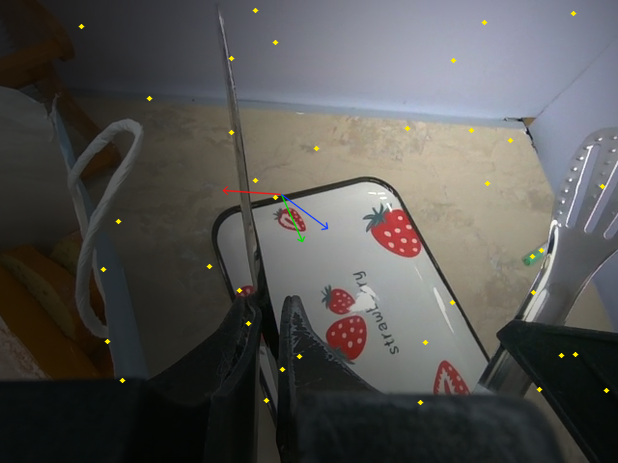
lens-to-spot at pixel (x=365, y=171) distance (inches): 24.2
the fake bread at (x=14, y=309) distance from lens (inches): 10.7
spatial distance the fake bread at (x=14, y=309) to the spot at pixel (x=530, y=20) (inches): 27.0
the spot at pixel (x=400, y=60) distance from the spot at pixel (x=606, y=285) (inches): 18.1
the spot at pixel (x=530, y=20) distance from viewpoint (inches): 22.9
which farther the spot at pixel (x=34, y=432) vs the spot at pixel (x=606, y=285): spot at pixel (x=606, y=285)
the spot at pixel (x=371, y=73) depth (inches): 24.8
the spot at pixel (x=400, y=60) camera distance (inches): 24.2
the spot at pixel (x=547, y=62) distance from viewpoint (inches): 25.9
